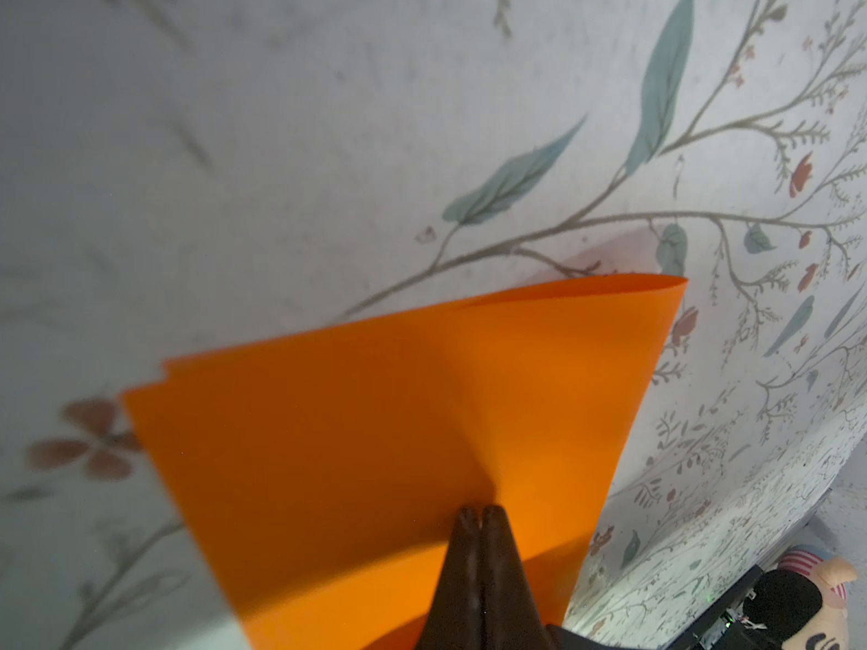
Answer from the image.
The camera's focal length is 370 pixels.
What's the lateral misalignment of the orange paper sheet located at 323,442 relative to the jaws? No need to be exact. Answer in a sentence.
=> The side offset from the fingertips to the orange paper sheet located at 323,442 works out to 3 cm to the left.
